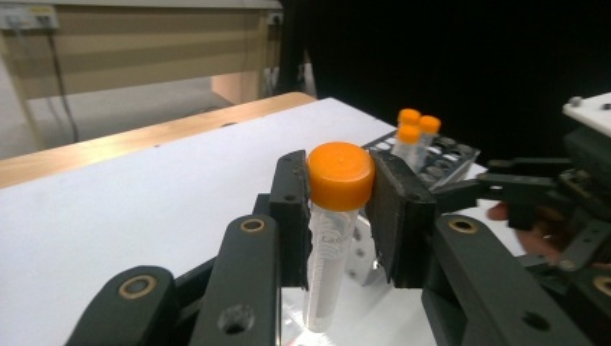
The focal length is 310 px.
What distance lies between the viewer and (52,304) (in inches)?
9.72

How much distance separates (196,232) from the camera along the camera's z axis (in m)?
0.33

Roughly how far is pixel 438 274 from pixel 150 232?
31.3cm

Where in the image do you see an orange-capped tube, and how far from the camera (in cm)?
[332, 216], 10.7 cm

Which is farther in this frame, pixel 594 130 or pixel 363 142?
pixel 363 142

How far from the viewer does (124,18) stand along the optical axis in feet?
4.29

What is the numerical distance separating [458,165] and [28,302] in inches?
17.27

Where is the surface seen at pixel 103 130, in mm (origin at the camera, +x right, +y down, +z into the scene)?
(-1104, -229, 1704)

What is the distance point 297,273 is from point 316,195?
0.03 metres

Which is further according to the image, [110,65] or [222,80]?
[222,80]

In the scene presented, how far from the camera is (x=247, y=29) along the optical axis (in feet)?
5.55

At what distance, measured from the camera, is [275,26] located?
179.6cm

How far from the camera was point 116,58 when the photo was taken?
136.2 cm

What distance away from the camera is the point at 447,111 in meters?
1.13

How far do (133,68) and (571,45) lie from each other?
1615 millimetres

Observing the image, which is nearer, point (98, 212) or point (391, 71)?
point (98, 212)

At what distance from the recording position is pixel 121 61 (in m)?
1.38

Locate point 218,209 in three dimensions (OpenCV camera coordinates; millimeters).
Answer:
(-99, 43, 361)
